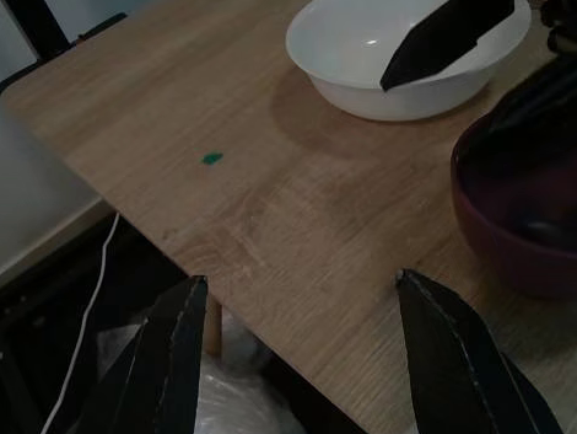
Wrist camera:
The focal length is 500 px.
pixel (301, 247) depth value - 278 mm.
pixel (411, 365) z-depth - 100 mm.
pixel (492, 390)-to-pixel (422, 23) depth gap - 166 mm.
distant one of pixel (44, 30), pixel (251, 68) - Pixel (44, 30).
